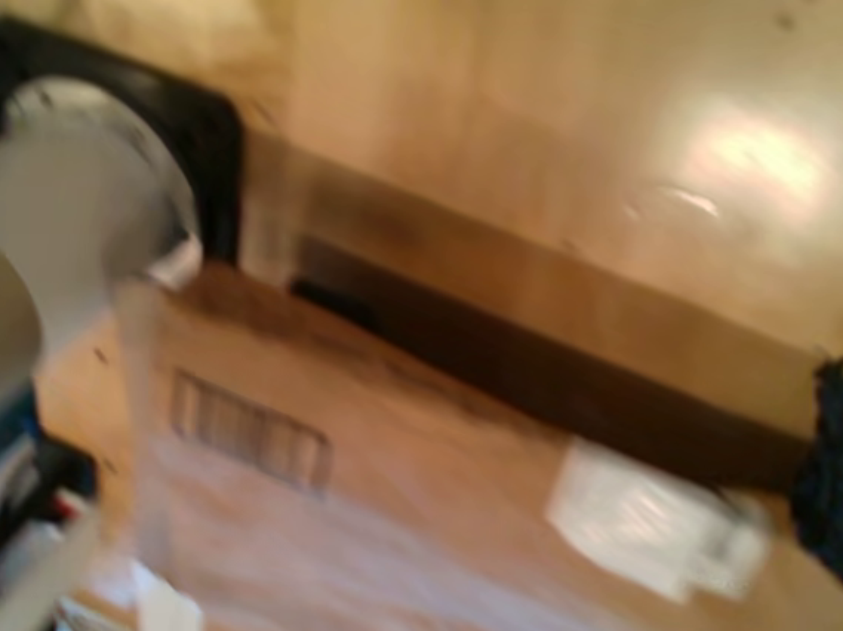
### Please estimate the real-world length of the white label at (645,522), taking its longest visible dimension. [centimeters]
8.5

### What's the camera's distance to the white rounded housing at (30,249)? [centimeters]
38.5

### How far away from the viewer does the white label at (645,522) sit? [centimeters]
36.8

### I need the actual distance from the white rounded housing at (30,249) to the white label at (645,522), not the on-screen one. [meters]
0.280

